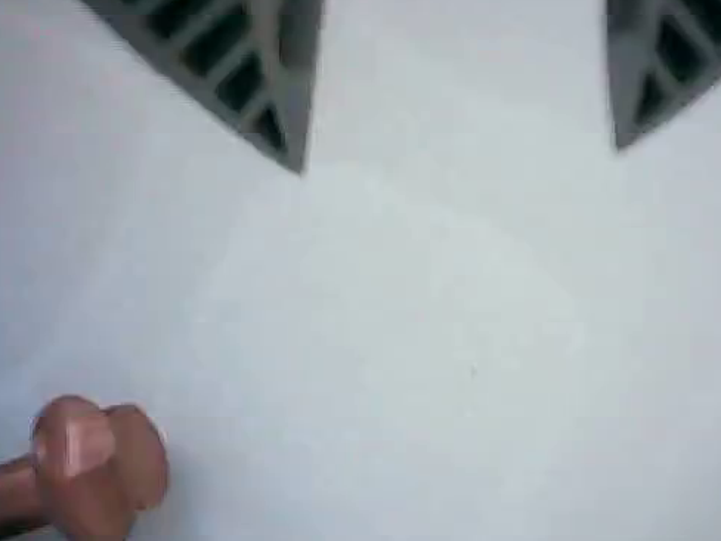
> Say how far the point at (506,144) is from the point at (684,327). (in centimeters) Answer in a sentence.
They're about 8.3 cm apart.
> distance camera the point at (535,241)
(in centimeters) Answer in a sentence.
It's 19.8 cm away.
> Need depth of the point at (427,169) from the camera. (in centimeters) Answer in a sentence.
Its depth is about 19.0 cm.
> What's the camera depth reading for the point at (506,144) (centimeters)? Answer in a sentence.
The camera is 19.0 cm from the point at (506,144).
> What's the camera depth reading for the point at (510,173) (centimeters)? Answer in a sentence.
That's 19.2 cm.
